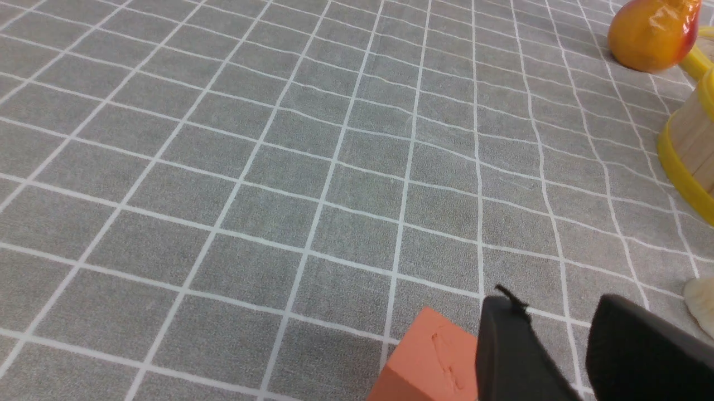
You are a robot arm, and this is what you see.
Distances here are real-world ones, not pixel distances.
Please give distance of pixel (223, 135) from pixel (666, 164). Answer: Measured point to point, pixel (223, 135) and pixel (666, 164) are 0.343 m apart.
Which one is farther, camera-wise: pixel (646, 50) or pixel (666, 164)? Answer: When pixel (646, 50) and pixel (666, 164) are compared by camera distance, the farther is pixel (646, 50).
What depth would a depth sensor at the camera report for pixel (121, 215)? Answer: Judging by eye, pixel (121, 215) is 0.253 m from the camera.
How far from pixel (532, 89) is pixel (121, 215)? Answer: The actual distance between pixel (121, 215) and pixel (532, 89) is close to 0.351 m.
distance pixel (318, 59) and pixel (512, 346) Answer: A straight line from pixel (318, 59) to pixel (512, 346) would be 0.342 m long.
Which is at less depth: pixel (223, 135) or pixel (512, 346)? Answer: When pixel (223, 135) and pixel (512, 346) are compared by distance to the camera, the closer is pixel (512, 346).
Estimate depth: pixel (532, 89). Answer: The camera is separated from pixel (532, 89) by 0.447 m.
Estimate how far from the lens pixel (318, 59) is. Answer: The camera depth at pixel (318, 59) is 0.398 m.
